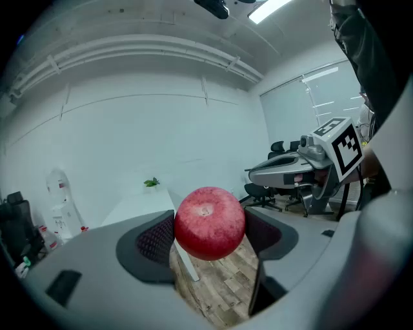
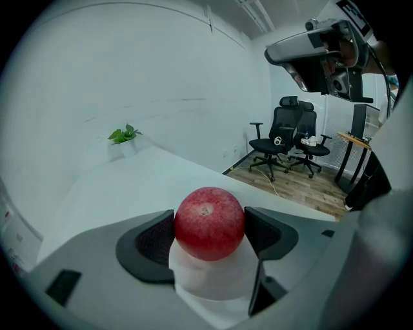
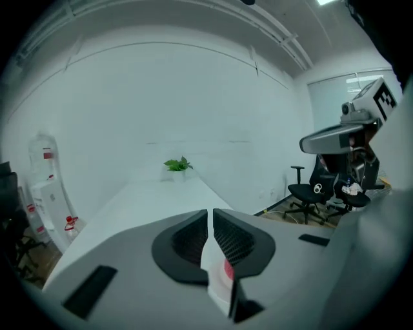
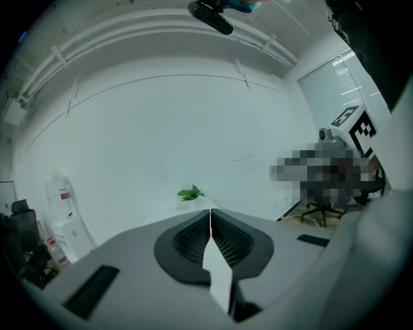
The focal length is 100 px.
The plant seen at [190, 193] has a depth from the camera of 0.7 m.
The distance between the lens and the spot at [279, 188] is 1.2 m.
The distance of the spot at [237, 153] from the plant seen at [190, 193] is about 0.6 m.
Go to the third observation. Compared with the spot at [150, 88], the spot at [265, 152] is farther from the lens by 0.5 m.
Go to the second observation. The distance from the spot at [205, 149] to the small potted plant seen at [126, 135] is 0.8 m.
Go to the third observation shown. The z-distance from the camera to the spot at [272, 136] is 1.2 m.
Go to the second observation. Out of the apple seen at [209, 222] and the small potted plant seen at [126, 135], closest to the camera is the apple.
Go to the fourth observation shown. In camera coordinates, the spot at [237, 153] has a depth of 1.0 m.
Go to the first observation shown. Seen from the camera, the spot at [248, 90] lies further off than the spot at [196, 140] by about 0.6 m.
